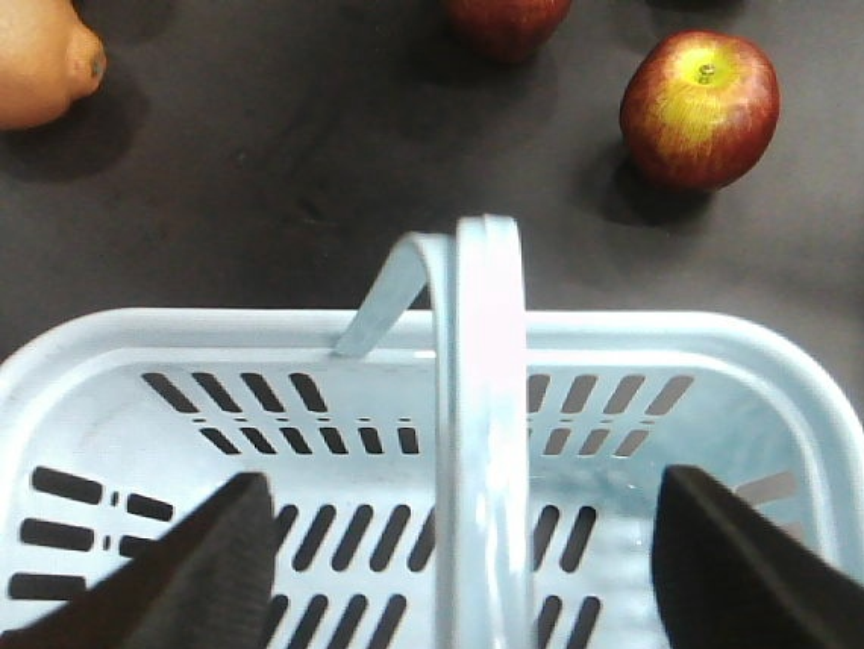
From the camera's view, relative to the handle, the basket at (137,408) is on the left.
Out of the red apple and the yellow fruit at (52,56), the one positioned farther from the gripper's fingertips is the yellow fruit.
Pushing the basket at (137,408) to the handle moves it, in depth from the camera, closer
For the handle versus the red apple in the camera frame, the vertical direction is down.
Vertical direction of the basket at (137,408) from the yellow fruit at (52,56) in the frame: down
